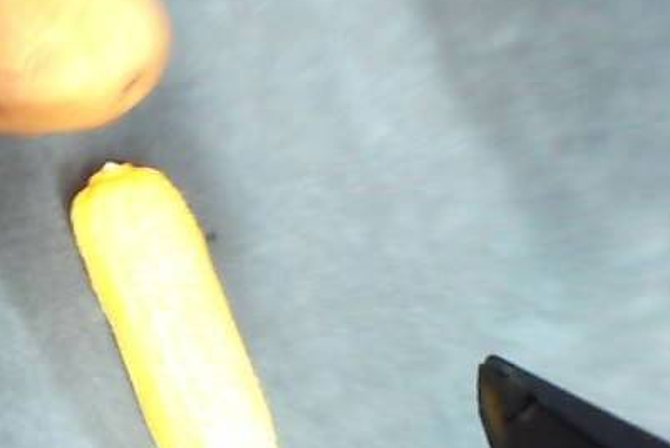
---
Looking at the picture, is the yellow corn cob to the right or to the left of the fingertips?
Left.
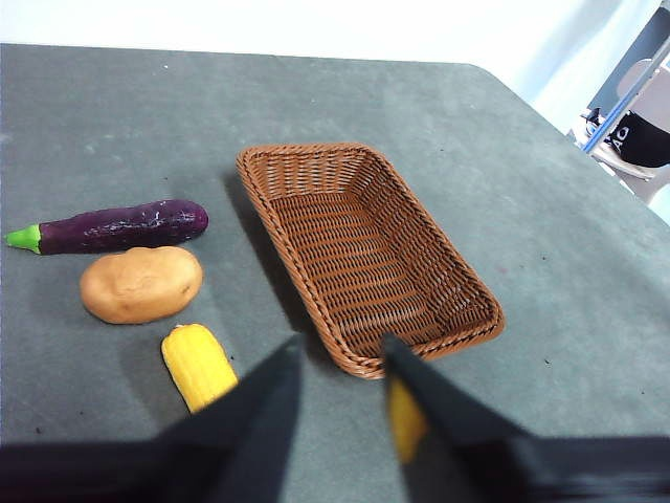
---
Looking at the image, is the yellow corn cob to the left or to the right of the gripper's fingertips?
Left.
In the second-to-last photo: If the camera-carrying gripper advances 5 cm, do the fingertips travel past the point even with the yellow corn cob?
No.
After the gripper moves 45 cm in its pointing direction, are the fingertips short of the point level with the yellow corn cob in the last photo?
No.
